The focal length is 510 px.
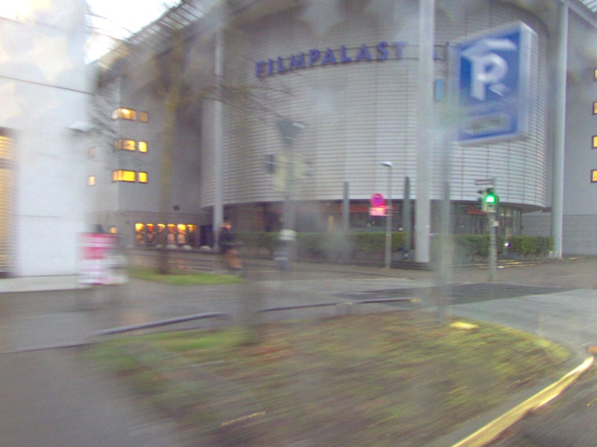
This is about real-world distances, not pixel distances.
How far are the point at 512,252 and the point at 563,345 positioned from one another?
83.0ft

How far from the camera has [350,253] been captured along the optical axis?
27.4 m

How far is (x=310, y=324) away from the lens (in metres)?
7.21

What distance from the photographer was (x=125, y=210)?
155ft

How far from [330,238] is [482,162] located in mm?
12654

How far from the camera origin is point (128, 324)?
6.79m

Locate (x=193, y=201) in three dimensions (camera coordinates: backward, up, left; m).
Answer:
(-53.09, 2.32, 11.12)

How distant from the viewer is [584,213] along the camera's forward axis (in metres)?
50.4

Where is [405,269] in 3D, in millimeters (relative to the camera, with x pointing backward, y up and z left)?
(-22421, -1902, -4453)

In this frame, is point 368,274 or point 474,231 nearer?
point 368,274

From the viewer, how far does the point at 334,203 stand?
116 feet

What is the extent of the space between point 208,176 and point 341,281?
27733mm

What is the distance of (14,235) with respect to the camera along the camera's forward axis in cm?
954

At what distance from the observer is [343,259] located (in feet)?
88.6

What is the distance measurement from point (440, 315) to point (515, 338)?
4.33ft

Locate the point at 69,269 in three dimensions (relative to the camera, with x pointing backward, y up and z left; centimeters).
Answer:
(-1033, -96, 491)

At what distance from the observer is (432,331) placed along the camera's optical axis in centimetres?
733

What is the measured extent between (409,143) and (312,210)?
7344 millimetres

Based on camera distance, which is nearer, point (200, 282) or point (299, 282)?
point (200, 282)

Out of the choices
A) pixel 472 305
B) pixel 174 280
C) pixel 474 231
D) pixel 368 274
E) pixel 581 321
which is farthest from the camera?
pixel 474 231

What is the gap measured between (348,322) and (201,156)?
3890cm

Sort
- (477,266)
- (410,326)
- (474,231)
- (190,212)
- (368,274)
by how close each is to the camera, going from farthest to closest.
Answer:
(190,212) → (474,231) → (477,266) → (368,274) → (410,326)

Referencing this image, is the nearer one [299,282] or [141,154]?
[299,282]
